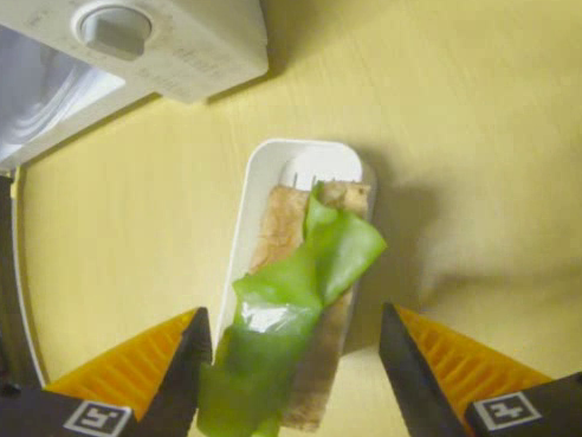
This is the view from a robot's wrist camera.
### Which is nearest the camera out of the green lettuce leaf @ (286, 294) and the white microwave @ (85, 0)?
green lettuce leaf

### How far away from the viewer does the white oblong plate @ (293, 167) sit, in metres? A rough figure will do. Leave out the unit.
0.25

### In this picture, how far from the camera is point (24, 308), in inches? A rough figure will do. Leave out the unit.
16

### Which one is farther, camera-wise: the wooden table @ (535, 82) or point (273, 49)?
point (273, 49)

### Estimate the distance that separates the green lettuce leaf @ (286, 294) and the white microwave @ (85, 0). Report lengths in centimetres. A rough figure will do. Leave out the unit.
19

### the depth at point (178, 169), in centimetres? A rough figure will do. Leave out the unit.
31

